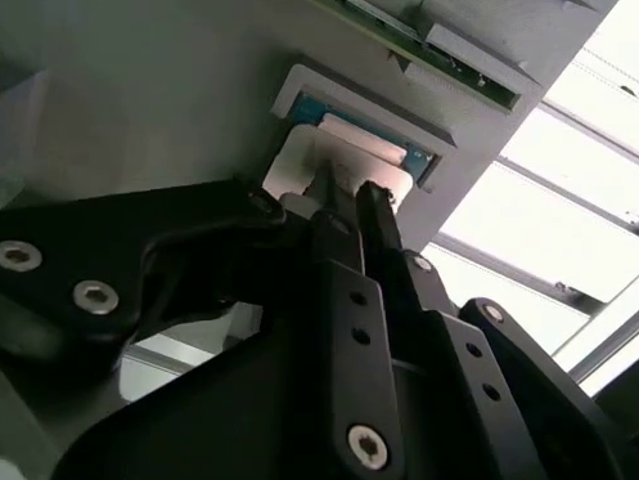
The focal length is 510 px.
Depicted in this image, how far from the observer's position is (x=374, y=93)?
6.26 inches

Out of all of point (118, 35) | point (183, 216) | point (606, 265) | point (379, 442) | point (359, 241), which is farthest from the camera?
point (606, 265)

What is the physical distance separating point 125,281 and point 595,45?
15.8cm

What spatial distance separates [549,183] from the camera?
7.28 inches

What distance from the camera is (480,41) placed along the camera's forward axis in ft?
0.488

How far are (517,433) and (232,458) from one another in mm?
44

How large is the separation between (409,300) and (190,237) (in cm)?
4.8

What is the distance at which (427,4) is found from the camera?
14.5cm

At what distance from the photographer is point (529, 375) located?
0.103 metres

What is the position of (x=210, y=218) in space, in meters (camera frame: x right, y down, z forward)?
(-0.021, -0.004, 0.099)

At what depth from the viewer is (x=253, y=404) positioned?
0.071 m

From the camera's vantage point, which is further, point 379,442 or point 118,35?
point 118,35

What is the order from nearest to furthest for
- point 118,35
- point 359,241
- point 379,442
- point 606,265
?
point 379,442 < point 359,241 < point 118,35 < point 606,265

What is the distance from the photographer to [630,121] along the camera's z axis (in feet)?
0.564

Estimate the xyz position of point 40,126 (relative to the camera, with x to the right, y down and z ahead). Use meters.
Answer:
(-0.094, -0.038, 0.168)

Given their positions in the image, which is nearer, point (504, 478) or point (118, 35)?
point (504, 478)

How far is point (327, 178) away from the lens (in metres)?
0.154

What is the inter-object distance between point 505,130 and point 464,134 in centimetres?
1.3

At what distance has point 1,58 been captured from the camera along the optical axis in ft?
0.510

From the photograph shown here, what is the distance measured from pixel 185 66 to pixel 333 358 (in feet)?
0.385

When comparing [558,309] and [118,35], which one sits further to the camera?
[558,309]

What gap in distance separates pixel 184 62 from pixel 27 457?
12.3 centimetres

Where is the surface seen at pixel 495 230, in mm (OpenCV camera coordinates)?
(68, -4, 196)
